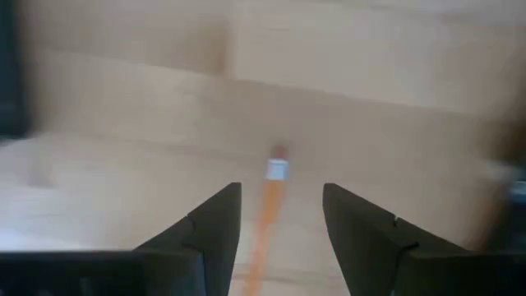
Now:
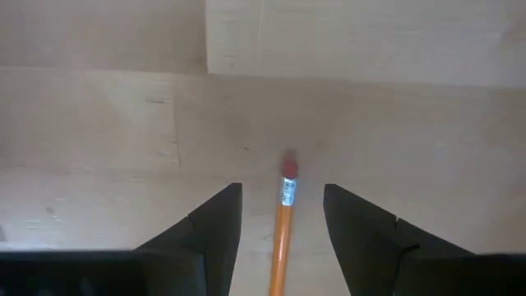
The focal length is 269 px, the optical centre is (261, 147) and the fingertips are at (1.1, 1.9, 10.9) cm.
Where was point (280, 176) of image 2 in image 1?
[272, 157]
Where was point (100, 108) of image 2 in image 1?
[140, 93]
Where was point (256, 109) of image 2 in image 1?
[257, 107]
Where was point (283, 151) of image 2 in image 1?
[275, 139]
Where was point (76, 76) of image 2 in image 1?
[127, 67]
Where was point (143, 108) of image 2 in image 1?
[173, 97]
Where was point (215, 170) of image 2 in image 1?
[220, 149]
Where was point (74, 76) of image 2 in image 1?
[125, 67]
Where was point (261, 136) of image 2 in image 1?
[260, 126]
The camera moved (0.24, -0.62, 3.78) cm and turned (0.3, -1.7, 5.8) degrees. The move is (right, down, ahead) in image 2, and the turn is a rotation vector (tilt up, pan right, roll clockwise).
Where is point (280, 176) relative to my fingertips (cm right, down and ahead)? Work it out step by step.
Match in image 1: (272, 157)
Lens distortion: small
With the camera's turn undone = (272, 157) rotated by (-0.3, 1.7, -5.8) degrees = (281, 157)
Shift in y = 157 - 176 = -19 px
Pixels from centre = 157 - 147 = 10 px
Depth = (focal length * move down - pixels from centre * move ahead) / shift = (269 * (-0.62) - 10 * 3.78) / (-19) = (-166.78 - 37.8) / (-19) = -204.58 / (-19) = 10.8 cm
Right of the camera = (x - centre x) * depth / focal length = (280 - 261) * 10.8 / 269 = 0.8 cm
Down from the camera = (y - centre y) * depth / focal length = (176 - 147) * 10.8 / 269 = 1.2 cm
From the fingertips = (right, down, depth) - fingertips = (0.8, 1.2, 10.8) - (1.1, 1.9, 10.9) = (-0.3, -0.7, -0.1) cm
Between the fingers? yes
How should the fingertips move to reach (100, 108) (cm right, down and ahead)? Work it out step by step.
Match in image 1: (140, 93)
Lens distortion: small
With the camera's turn undone = (140, 93) rotated by (-0.3, 1.7, -5.8) degrees = (145, 107)
Shift in x = 145 - 100 = 45 px
Pixels from centre = 145 - 261 = -116 px
Depth = (focal length * move right - pixels from centre * move ahead) / shift = (269 * 0.24 - (-116) * 3.78) / 45 = (64.56 - (-438.48)) / 45 = 503.04 / 45 = 11.2 cm
Right of the camera = (x - centre x) * depth / focal length = (100 - 261) * 11.2 / 269 = -6.7 cm
Down from the camera = (y - centre y) * depth / focal length = (108 - 147) * 11.2 / 269 = -1.6 cm
From the fingertips = (right, down, depth) - fingertips = (-6.7, -1.6, 11.2) - (1.1, 1.9, 10.9) = (-7.8, -3.5, 0.3) cm
Between the fingers? no
